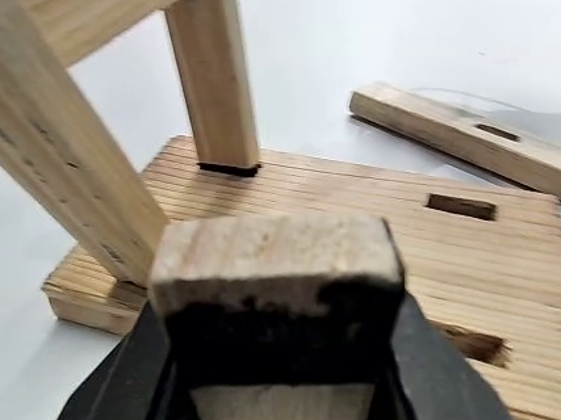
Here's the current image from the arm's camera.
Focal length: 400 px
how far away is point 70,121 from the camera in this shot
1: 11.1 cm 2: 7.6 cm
1

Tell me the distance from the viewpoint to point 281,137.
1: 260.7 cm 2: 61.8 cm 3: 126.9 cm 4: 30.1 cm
4

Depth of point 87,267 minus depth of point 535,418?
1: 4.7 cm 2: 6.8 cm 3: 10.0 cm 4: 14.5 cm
1

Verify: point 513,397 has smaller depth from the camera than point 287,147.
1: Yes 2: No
1

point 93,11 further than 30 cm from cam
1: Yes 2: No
2

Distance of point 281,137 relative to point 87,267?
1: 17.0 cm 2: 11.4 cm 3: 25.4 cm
1

